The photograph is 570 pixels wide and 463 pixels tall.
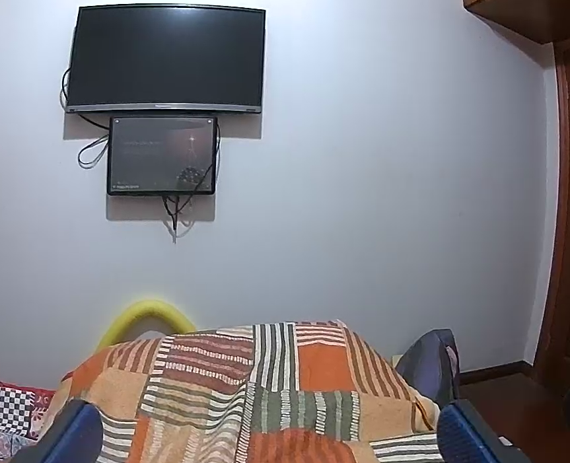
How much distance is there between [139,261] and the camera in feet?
4.913

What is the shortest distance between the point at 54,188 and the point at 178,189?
19.55 inches

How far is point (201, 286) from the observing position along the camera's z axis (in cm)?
157.4

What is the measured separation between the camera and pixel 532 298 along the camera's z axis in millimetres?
2118

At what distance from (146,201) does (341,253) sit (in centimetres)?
82.9

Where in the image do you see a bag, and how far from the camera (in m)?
(432, 364), 1.612 m

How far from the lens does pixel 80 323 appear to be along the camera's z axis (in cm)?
144.6

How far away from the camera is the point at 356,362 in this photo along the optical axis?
34.39 inches

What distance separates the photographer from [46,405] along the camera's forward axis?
80.7cm

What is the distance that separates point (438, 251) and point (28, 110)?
6.254 ft

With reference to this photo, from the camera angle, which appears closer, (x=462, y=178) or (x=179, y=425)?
(x=179, y=425)

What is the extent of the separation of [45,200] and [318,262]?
1.142m

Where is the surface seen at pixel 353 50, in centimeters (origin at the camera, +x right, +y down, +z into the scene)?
(29.9, -80.5, 165.4)

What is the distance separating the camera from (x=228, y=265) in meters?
1.597

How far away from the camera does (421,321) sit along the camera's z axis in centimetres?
188.4

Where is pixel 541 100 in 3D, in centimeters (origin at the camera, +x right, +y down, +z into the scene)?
(153.6, -84.6, 201.0)

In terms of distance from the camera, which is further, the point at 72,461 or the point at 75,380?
the point at 75,380

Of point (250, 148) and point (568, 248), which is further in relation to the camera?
point (568, 248)
